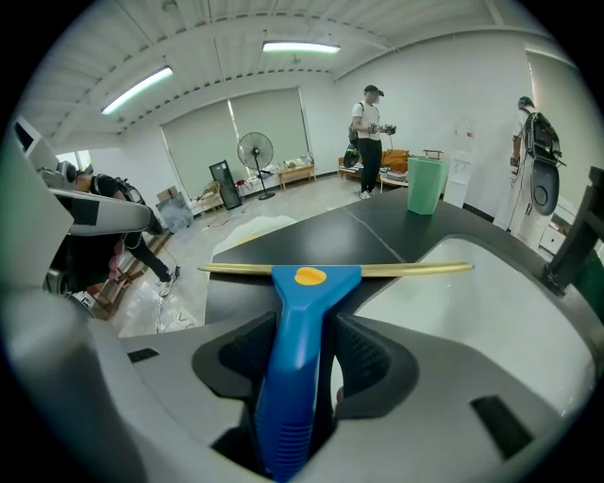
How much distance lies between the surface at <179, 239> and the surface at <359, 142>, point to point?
About 12.4 feet, straight-line.
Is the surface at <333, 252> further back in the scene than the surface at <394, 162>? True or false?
false
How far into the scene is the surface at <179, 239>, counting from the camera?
Its depth is about 8.1 feet.
